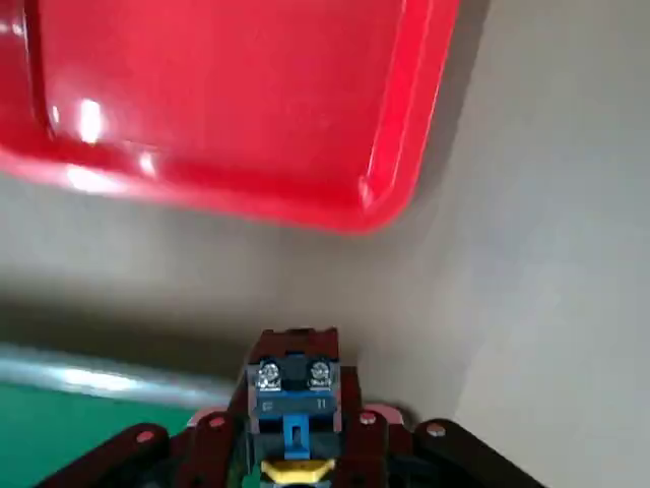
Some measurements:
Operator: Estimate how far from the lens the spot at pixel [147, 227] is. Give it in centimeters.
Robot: Estimated at 26.9cm.
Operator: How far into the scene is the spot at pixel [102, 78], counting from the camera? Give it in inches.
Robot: The depth is 9.4in.
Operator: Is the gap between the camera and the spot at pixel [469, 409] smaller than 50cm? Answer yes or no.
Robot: Yes.
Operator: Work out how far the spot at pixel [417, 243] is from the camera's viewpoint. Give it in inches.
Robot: 10.5in or so.
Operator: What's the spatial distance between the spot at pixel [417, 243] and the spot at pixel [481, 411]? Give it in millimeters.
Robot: Around 150mm.
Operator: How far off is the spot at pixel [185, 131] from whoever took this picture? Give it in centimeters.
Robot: Around 24.6cm.
